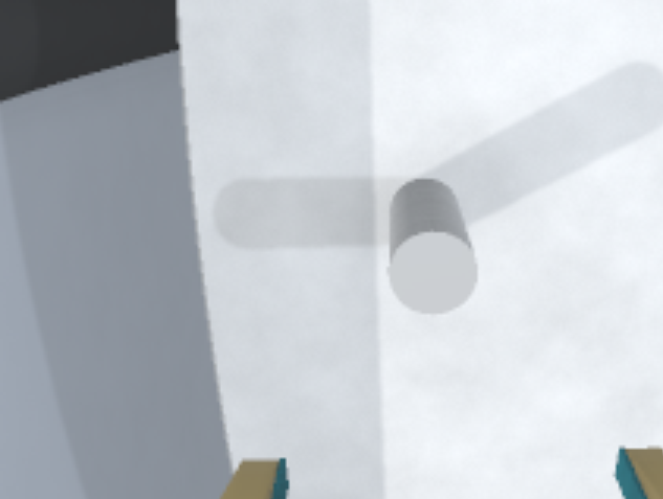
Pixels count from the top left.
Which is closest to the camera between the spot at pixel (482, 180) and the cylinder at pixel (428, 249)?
Looks like the cylinder at pixel (428, 249).
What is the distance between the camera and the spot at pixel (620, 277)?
It's 12.3 in away.
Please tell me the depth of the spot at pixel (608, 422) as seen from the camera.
Close to 13.3 in.
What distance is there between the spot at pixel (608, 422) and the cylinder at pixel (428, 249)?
Roughly 6.7 in in a straight line.
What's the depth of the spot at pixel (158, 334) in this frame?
Estimated at 35.1 in.
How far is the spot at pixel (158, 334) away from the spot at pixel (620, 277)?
Around 26.9 in, point to point.
